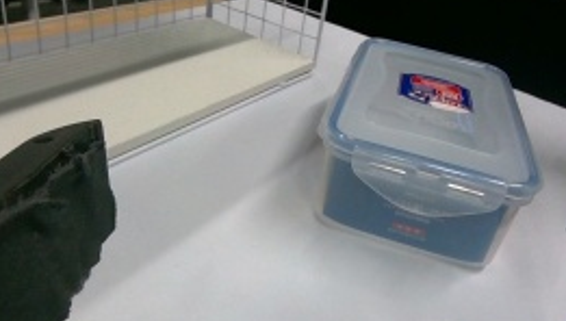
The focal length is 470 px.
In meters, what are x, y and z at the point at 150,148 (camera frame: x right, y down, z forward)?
(-0.094, -0.009, 0.341)

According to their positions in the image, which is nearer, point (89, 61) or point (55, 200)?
point (55, 200)

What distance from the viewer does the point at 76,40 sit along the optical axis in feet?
1.480

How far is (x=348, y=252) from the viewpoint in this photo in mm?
283

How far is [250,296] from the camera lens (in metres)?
0.247

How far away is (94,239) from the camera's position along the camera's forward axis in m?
0.083

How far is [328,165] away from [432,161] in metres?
0.059

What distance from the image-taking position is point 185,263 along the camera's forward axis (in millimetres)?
260

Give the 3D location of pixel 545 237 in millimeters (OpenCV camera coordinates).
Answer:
(178, 52, 317)

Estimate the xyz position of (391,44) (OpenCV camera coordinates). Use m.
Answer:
(0.095, -0.102, 0.402)

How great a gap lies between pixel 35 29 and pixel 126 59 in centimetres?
10.9

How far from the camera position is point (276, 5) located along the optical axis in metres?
0.690

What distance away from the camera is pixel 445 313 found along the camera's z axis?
9.98 inches

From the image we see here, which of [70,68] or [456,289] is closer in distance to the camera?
[456,289]

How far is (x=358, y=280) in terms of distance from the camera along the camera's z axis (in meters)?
0.265

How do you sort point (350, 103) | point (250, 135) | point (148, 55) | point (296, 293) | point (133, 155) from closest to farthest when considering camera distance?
point (296, 293)
point (350, 103)
point (133, 155)
point (250, 135)
point (148, 55)

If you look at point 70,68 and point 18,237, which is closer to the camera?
point 18,237

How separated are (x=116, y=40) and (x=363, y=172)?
312mm

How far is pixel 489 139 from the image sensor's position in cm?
28.4

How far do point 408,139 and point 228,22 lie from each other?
0.369m

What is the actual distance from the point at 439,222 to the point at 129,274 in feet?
0.564

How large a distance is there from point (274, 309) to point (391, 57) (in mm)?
226

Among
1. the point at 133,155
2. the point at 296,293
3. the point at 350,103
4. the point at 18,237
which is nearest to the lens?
the point at 18,237
